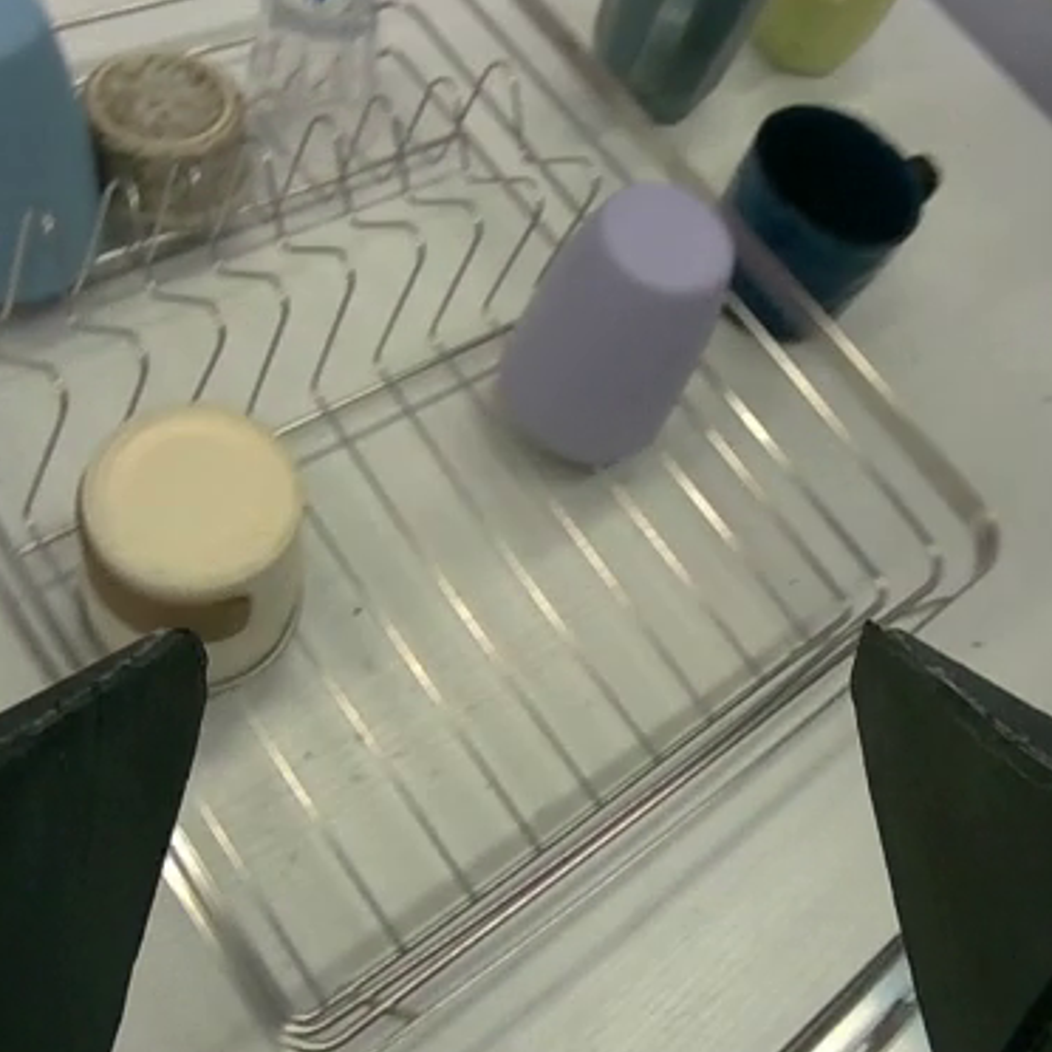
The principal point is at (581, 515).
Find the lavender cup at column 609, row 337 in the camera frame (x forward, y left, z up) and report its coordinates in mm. (414, -11, 66)
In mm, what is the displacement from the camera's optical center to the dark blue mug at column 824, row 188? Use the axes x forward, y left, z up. (575, -127, 171)
